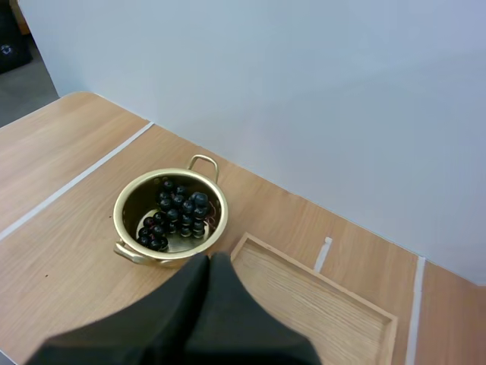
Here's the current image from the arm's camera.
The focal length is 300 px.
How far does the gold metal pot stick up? 8.5 cm
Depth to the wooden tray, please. 42.3 cm
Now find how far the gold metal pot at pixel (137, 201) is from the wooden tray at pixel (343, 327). 36.0 cm
